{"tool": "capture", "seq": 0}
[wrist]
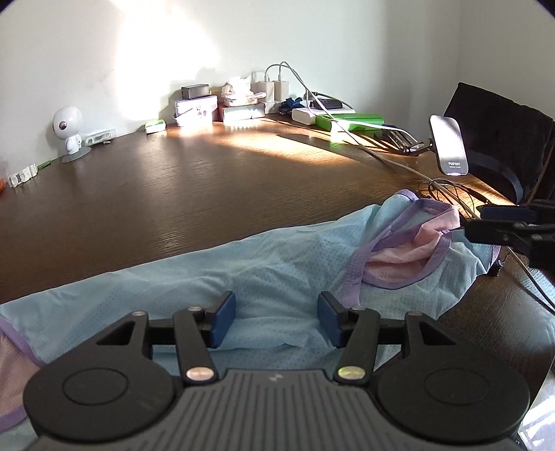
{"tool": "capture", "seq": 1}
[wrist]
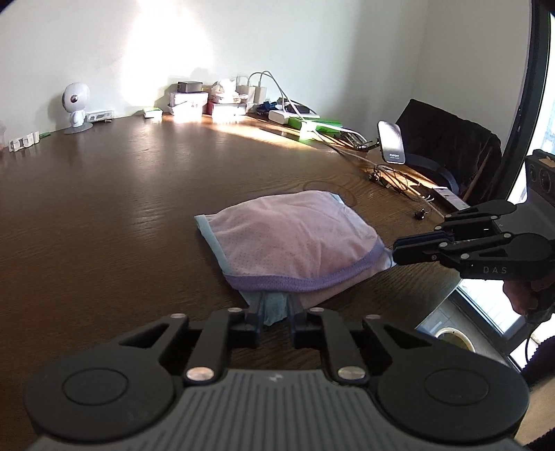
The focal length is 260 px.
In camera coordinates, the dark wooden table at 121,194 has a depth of 10.7 inches.
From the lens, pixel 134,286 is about 6.9 inches away.
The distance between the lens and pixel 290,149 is 19.0 inches.
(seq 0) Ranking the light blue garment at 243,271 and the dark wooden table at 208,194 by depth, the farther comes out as the dark wooden table.
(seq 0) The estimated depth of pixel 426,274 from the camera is 6.8 inches.
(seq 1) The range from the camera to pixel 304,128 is 24.6 inches.
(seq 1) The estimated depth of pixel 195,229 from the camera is 9.5 inches.
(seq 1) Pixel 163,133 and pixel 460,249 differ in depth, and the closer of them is pixel 460,249.
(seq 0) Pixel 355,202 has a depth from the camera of 10.9 inches.
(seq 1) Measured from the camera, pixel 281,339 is 6.4 inches away.
